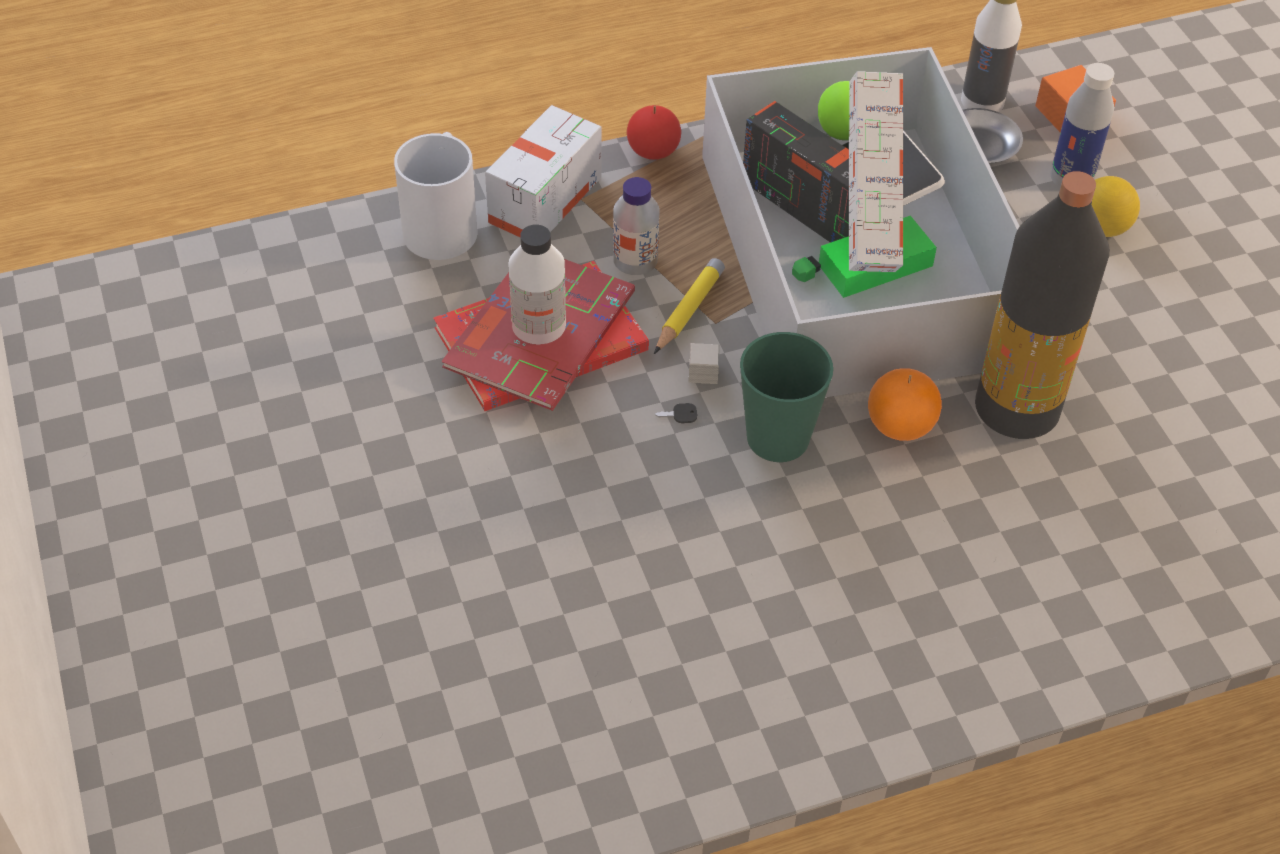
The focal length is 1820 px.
How far back from the lens is the cube near (704, 363) (m)? Format: JSON Answer: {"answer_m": 1.86}
What's the camera's distance to the key near (681, 413) (m)? Format: JSON Answer: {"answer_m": 1.86}
Find the distance between the bottle near (1085, 125) and the camera. Measure in m. Format: JSON Answer: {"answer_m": 2.01}
Quick one: depth of the ball near (1115, 205) (m)? Format: JSON Answer: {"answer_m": 1.98}
